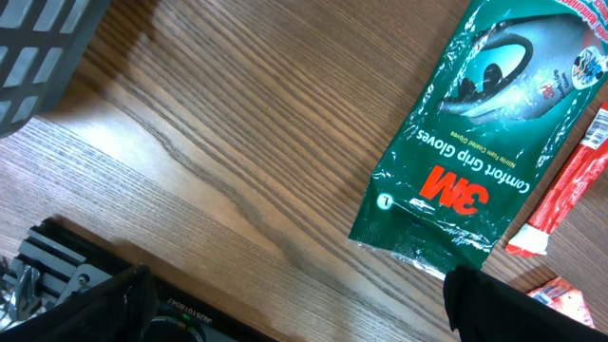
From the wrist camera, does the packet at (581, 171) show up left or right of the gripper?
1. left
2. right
2.
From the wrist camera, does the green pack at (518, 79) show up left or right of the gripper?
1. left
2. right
2.
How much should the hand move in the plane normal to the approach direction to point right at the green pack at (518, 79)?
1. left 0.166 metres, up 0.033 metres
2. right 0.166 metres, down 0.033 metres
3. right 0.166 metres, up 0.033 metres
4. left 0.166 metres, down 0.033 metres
3.
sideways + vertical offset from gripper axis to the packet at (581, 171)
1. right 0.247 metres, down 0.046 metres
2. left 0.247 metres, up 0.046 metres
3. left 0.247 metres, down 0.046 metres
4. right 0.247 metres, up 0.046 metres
1.
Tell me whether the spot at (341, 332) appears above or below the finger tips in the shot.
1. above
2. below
2.
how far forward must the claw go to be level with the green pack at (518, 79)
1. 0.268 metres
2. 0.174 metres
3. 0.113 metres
2.
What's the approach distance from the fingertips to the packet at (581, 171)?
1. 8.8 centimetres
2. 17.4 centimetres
2.
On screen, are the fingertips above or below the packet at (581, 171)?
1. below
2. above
1.
